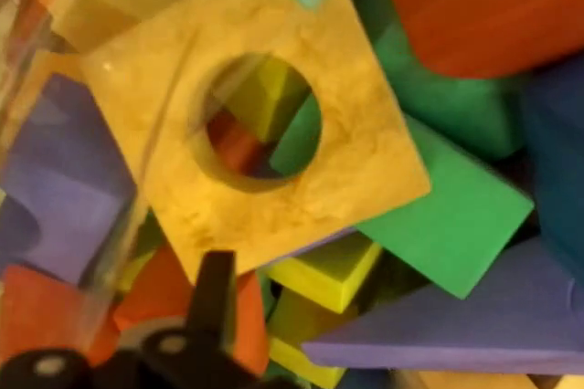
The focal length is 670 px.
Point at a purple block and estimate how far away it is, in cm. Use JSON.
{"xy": [65, 181], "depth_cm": 20.6}
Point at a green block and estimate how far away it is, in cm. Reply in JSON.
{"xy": [467, 108], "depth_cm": 22.3}
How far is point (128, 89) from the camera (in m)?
0.182
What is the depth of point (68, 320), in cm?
22.4
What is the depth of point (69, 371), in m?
0.104
